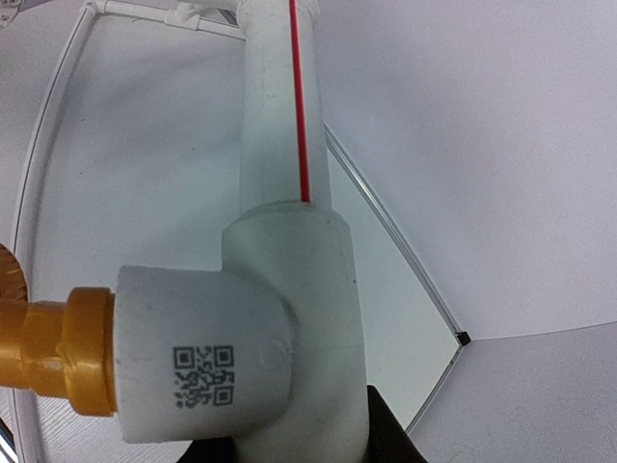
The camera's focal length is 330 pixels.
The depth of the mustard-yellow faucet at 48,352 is 4.5 cm.
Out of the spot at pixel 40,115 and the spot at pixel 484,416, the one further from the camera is the spot at pixel 484,416.
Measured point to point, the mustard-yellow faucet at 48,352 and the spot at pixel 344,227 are 7.0 cm apart.
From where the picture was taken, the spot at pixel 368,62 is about 52.8 cm away.
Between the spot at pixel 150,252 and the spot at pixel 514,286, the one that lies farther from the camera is the spot at pixel 514,286.
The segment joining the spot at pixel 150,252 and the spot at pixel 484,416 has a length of 61.6 cm.
